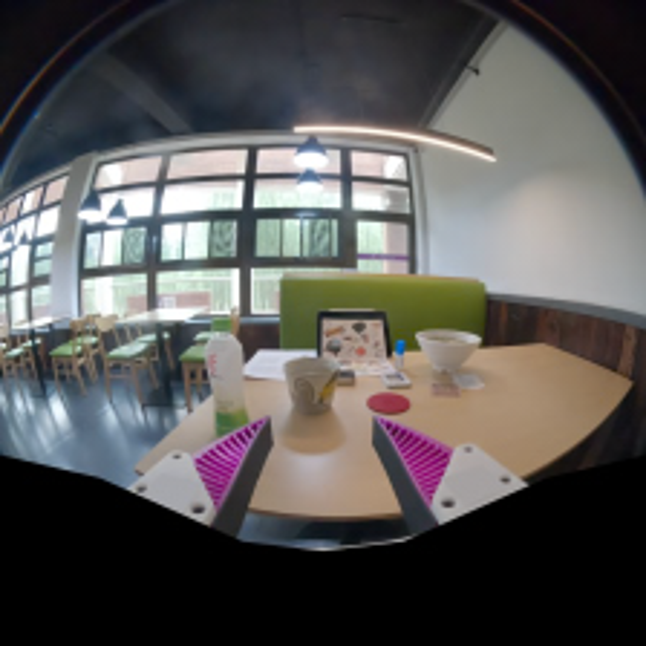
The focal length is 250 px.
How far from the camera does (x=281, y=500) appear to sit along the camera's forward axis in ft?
0.751

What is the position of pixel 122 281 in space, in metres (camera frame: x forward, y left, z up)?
(2.684, 2.855, 0.580)

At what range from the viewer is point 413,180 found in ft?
10.029

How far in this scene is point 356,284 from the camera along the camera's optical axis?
143.7 cm

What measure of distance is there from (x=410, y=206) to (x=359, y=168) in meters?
0.937

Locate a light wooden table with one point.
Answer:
(534, 405)

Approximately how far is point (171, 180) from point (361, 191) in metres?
2.752

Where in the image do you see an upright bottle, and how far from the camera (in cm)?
(226, 385), 34.4 cm

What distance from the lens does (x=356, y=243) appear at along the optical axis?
3.307m

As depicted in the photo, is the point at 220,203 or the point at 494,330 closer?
the point at 494,330

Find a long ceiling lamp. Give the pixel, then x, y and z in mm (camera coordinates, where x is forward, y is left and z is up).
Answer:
(390, 134), at (1031, -360, 1005)

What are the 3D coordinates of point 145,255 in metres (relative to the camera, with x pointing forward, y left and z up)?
(2.715, 2.424, 0.911)

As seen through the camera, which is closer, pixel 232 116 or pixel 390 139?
pixel 232 116

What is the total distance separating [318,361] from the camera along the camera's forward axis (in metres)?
0.529

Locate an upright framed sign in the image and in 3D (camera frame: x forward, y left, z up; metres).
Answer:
[353,335], at (0.866, -0.103, -0.048)

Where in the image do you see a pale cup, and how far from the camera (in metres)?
[310, 387], 0.437 metres

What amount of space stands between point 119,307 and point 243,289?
1.961 meters

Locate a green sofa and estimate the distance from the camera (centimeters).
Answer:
[379, 298], 144.0 centimeters

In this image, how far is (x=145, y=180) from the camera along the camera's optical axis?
8.152 ft

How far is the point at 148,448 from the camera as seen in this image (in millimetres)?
1318

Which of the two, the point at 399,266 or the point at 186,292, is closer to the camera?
the point at 186,292

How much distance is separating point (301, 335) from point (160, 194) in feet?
9.992

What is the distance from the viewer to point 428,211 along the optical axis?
292.2 centimetres
